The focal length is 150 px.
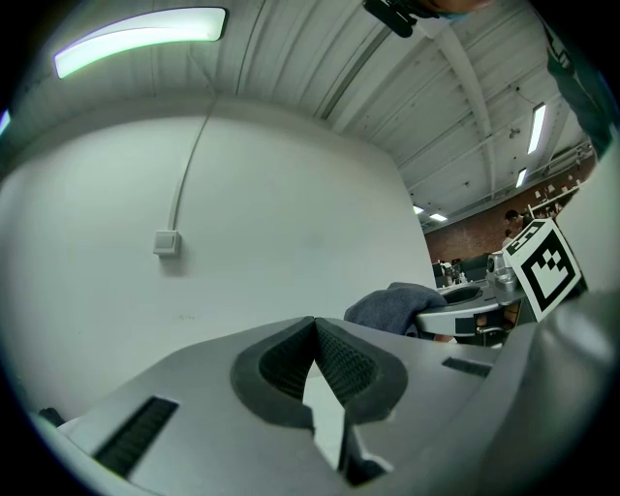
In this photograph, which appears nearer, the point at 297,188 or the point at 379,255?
the point at 297,188

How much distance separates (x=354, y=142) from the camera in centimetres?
125.9

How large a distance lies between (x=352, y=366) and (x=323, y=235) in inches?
27.53

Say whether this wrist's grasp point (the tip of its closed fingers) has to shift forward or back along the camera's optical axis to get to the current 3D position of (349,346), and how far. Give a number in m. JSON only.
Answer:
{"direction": "back", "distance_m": 0.042}

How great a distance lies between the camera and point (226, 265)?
20.04 inches

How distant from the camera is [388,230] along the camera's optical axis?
1.058m

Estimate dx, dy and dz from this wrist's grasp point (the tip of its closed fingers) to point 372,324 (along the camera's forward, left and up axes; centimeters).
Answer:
(5.4, -6.6, -4.5)

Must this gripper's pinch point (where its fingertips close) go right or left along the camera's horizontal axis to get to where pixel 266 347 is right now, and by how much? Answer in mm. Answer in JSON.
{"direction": "left", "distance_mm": 32}

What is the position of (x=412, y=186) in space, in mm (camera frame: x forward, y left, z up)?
(2242, -1784, 1088)

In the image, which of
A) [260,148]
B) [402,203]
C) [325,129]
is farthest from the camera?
[402,203]

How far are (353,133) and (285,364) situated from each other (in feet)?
6.201

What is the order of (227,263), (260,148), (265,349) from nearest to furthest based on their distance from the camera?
(265,349) < (227,263) < (260,148)

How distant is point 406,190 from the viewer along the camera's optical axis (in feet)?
4.973

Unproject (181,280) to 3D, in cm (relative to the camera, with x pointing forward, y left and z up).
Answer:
(41.9, 48.2, -12.5)

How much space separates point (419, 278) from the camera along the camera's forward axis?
3.610 ft

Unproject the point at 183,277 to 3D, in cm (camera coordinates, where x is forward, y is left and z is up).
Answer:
(42.5, 47.7, -11.5)

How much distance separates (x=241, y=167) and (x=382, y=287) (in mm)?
1053

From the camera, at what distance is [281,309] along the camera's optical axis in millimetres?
556

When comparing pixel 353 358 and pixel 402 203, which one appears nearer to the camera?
pixel 353 358

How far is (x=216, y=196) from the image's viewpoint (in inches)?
21.86

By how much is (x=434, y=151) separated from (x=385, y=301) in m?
2.633

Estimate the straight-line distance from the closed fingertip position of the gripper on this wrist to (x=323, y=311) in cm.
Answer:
57.8

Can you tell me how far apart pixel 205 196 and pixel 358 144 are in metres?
1.470

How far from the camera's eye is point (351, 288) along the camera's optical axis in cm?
73.6

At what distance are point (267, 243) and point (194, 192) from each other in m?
0.408

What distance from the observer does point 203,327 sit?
41.0 cm

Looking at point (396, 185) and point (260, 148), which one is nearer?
point (260, 148)
